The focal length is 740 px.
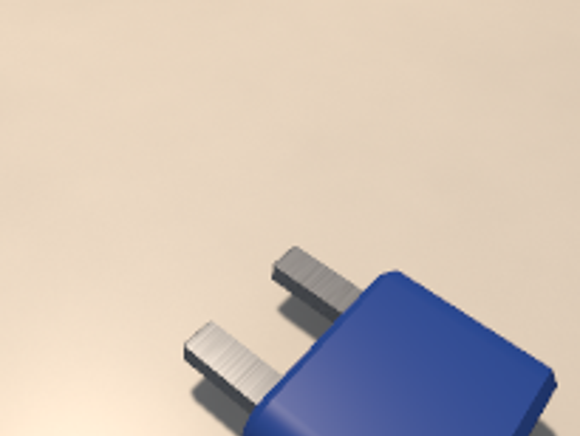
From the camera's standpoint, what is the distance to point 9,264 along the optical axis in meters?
0.141

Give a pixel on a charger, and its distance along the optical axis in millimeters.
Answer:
(383, 423), 108 millimeters

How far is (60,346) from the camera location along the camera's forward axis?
130 millimetres

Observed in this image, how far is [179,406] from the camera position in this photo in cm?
12.5

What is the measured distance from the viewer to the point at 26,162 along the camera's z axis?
6.31 inches

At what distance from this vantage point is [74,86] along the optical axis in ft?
0.590

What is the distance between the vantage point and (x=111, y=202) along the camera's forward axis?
15.4 centimetres

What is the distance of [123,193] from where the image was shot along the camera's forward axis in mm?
156

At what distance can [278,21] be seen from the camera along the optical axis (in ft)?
0.684
